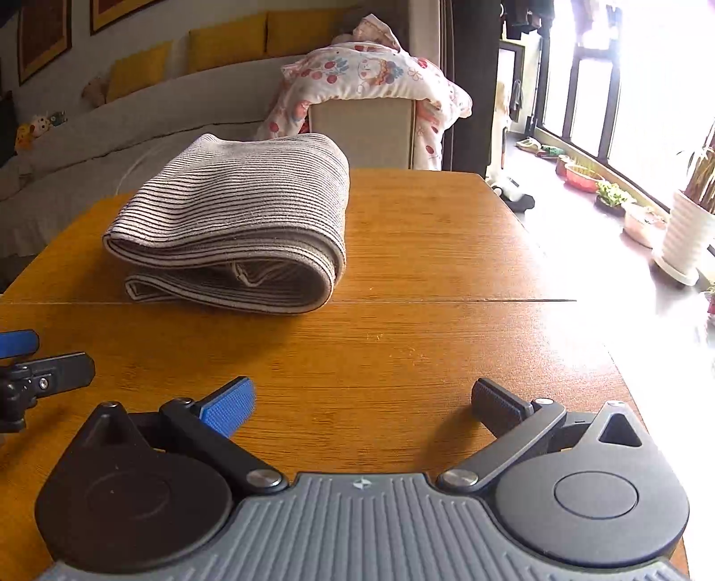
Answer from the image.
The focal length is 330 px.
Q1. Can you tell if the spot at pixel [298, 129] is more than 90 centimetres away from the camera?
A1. no

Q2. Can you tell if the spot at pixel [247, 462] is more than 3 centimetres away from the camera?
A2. yes

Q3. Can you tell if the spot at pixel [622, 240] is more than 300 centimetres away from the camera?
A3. no

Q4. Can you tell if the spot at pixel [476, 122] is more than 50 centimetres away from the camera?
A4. yes

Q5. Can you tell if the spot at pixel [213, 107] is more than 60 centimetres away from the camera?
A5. yes

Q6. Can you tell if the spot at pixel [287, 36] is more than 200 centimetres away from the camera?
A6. no

